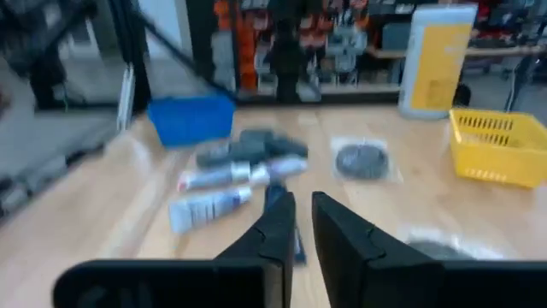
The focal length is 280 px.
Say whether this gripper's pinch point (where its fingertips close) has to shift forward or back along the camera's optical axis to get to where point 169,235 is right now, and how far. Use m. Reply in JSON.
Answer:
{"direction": "forward", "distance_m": 0.198}

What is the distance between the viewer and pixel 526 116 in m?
0.44

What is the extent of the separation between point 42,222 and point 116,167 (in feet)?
0.45

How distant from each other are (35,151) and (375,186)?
585 mm

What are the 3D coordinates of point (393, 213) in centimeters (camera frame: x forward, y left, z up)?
(33.3, -14.3, -6.9)

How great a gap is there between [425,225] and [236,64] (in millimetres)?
2175

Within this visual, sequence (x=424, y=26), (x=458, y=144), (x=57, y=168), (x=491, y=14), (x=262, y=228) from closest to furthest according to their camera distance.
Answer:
(x=262, y=228)
(x=458, y=144)
(x=57, y=168)
(x=424, y=26)
(x=491, y=14)

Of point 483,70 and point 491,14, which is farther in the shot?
point 483,70

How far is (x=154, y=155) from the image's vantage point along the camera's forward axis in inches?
19.04

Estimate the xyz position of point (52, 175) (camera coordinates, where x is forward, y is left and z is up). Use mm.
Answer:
(425, 340, -31)

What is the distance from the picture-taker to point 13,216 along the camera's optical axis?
1.121 ft

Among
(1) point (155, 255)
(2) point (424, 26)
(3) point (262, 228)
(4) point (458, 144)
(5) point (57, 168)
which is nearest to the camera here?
(3) point (262, 228)

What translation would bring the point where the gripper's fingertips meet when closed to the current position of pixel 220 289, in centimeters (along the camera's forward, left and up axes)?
(-7.3, 1.8, 0.1)

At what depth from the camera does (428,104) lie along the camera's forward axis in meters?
0.58

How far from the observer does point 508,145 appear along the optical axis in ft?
1.48

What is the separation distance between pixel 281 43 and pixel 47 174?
0.49 metres

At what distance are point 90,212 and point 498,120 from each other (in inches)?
24.21

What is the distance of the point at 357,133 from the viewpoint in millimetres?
547

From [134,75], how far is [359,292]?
70.0cm

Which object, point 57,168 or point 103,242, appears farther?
point 57,168

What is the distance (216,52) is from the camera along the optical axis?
236.1 cm

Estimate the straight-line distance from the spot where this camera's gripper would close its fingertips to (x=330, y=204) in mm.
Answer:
19

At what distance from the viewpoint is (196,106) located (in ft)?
1.93

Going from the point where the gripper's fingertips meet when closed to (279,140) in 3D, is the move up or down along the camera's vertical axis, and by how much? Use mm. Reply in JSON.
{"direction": "up", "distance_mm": 42}

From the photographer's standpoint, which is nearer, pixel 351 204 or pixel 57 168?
pixel 351 204

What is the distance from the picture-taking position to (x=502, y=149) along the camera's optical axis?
35.6 cm

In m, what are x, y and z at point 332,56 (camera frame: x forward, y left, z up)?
(1.978, -0.411, 0.701)
